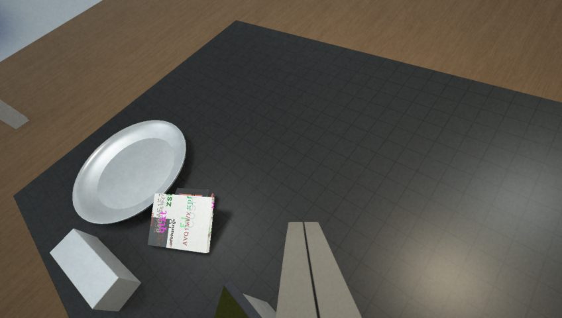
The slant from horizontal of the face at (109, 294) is 89°.
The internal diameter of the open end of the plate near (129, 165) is 27 cm.
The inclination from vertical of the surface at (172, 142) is 75°.
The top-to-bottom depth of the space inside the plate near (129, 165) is 2 cm.
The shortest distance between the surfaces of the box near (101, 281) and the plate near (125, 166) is 2 cm.
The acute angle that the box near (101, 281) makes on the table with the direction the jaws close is 34°.
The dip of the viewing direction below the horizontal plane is 54°.
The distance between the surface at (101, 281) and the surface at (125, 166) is 28 cm.
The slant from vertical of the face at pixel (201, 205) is 66°.
